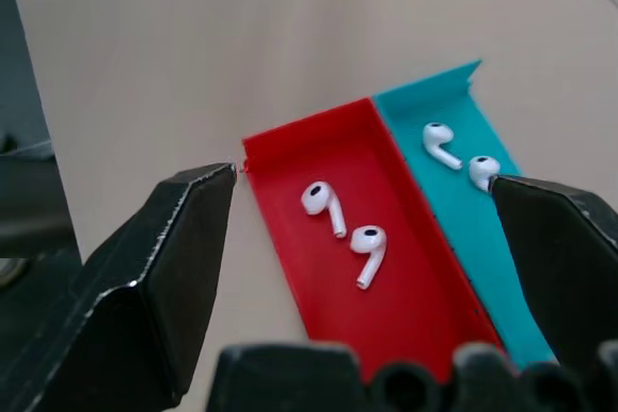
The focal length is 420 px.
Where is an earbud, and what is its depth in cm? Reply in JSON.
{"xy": [318, 197], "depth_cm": 22.1}
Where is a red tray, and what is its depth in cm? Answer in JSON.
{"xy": [421, 310], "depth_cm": 20.8}
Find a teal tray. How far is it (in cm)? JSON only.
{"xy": [434, 176], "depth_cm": 24.1}
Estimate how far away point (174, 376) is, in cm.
6.4
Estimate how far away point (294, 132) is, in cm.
22.5
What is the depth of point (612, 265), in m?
0.06
